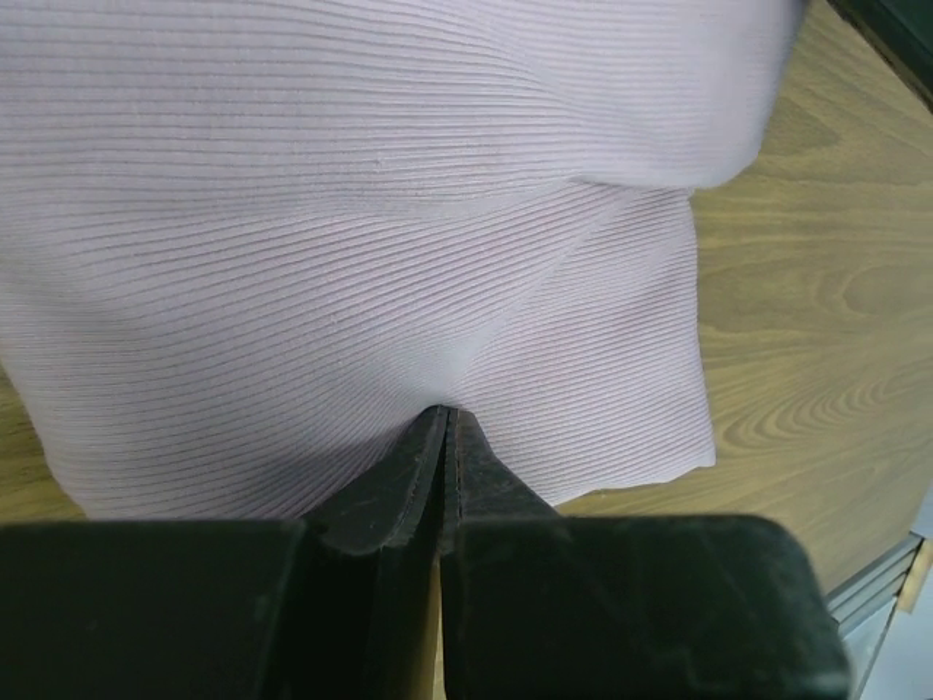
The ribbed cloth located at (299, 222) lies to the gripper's left.
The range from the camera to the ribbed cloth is 113mm.
